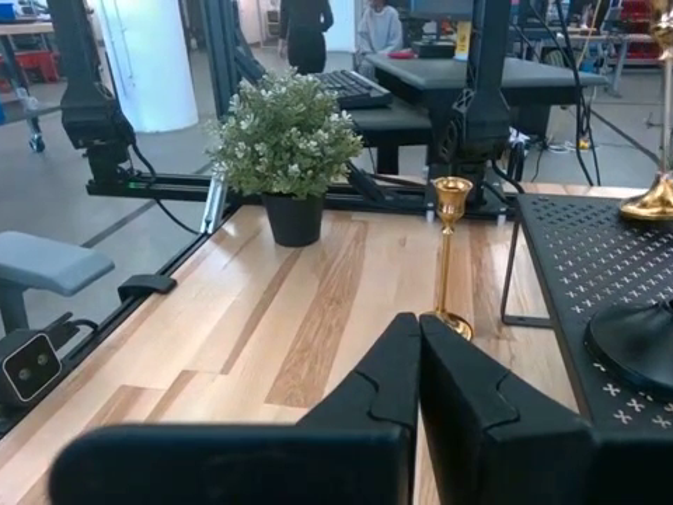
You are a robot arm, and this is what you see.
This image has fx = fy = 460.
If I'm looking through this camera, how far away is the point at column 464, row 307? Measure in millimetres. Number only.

497

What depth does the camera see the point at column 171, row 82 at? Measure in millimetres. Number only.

3683

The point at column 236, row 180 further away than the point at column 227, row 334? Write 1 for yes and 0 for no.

1

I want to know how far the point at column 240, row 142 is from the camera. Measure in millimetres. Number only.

528

